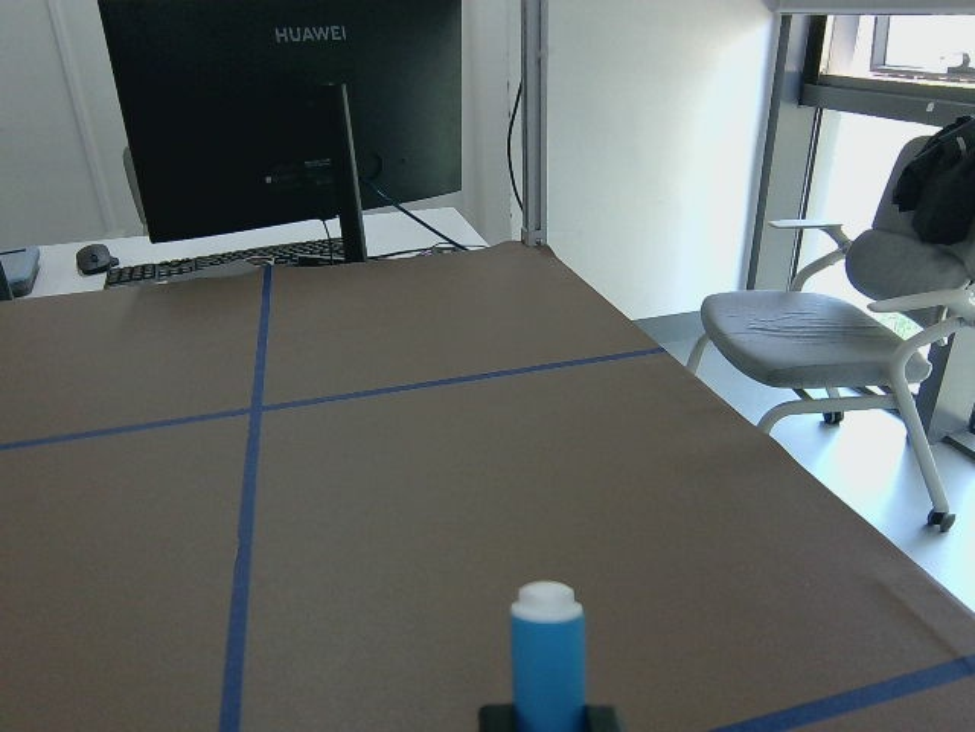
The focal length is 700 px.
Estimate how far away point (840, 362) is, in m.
1.631
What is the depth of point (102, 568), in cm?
45.4
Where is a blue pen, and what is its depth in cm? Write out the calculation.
Location: (547, 648)
Endpoints: (512, 656), (585, 656)
Size in pixels = 585 − 512 = 73 px
Physical size ≈ 1.6 cm
Depth = focal length × physical size / size in pixels = 700 × 1.6 / 73 = 15.3 cm
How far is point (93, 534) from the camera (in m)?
0.484
